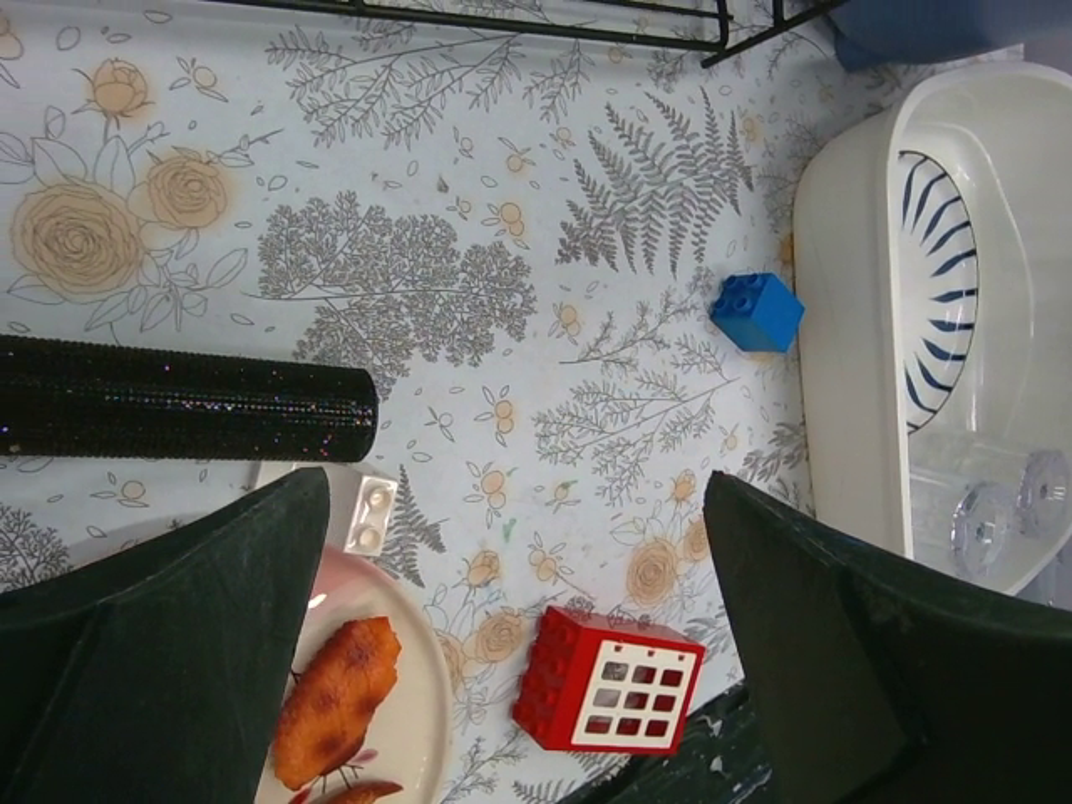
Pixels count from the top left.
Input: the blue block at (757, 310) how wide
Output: ~0.053m
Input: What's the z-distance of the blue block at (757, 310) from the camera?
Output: ~0.372m
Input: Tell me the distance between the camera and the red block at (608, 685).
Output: ~0.339m
